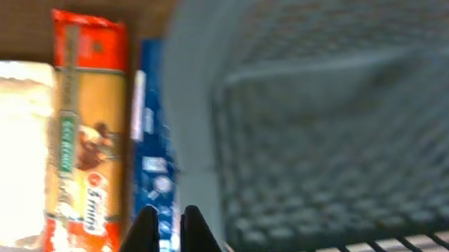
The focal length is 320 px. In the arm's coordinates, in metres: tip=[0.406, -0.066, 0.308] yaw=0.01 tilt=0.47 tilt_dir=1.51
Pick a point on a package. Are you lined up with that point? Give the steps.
Package: pixel (80, 239)
Where the gripper would land: (171, 145)
Gap right in the picture ≈ -0.108 m
Gap up in the picture ≈ -0.120 m
Picture right, in the arm's axes = (cos(yaw), sin(yaw)) = (cos(0.01), sin(0.01)) = (1.000, 0.010)
Picture up, in the arm's axes = (-sin(yaw), cos(yaw)) = (-0.010, 1.000)
Move = gap right · picture right + gap up · picture up = -0.108 · (1.000, 0.010) + (-0.120) · (-0.010, 1.000) = (-0.107, -0.121) m
Goal = tip + move = (0.406, -0.066) + (-0.107, -0.121) = (0.299, -0.187) m
Length of the move = √((-0.107)² + (-0.121)²) = 0.162 m
Lined up (within 0.02 m)? 0.162 ≥ 0.02, so no
